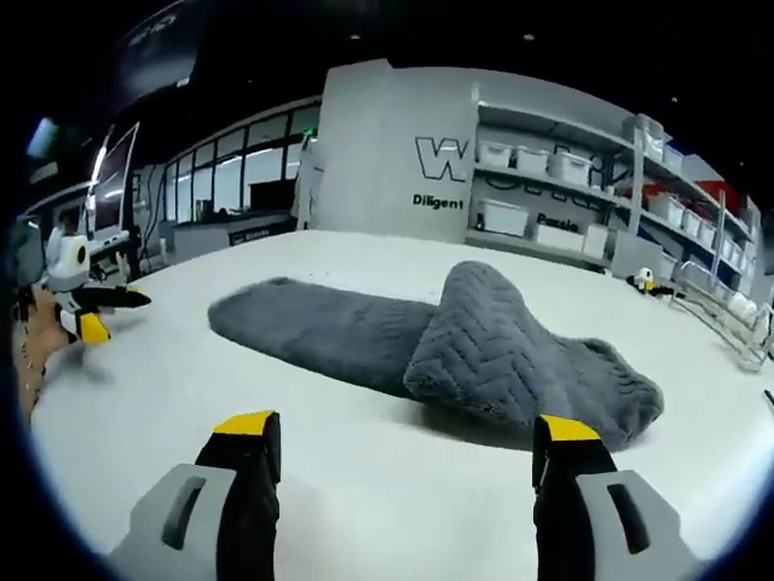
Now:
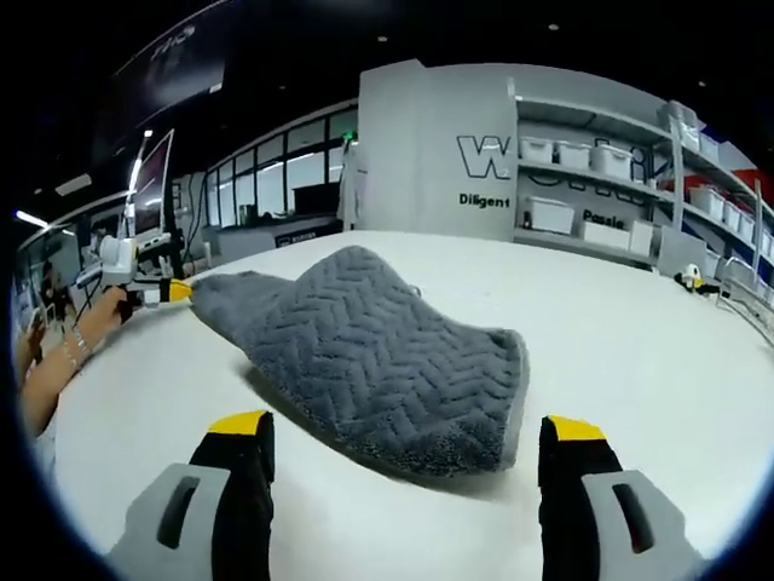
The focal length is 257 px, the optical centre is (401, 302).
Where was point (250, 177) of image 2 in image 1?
[209, 171]
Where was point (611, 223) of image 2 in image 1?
[565, 226]
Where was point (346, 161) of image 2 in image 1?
[303, 158]
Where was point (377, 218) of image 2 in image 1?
[331, 217]
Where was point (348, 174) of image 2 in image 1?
[305, 172]
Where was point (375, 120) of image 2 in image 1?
[337, 118]
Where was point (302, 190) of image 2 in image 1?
[259, 186]
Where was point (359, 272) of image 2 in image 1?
moved
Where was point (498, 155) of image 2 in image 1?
[456, 158]
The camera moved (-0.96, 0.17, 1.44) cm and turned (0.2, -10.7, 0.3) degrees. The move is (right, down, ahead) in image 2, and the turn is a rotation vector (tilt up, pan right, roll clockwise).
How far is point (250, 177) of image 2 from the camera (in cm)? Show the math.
Match in image 1: (209, 171)
Lens distortion: too large to triangulate
Depth by eye: about 429.1 cm
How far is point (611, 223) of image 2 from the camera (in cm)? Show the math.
Match in image 1: (565, 226)
Lens distortion: too large to triangulate
Depth by eye: about 180.0 cm
